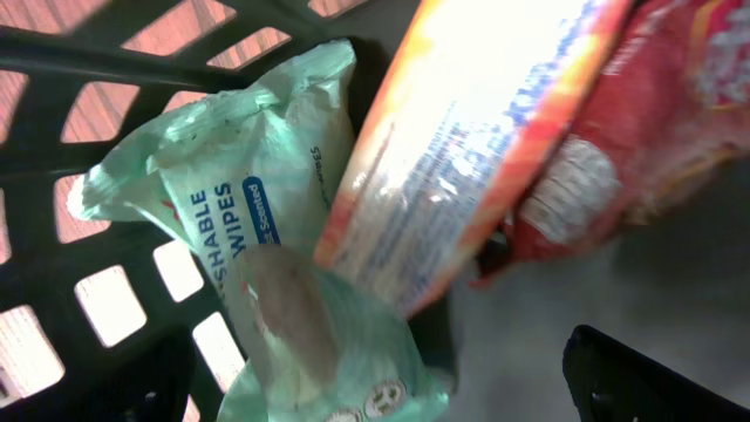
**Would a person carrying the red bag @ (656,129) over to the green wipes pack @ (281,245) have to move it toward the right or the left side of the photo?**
Left.

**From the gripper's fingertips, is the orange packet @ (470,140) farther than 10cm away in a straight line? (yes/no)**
No.

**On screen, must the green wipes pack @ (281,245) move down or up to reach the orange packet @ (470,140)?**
Up.

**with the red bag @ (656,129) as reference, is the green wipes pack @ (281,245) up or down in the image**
Down.

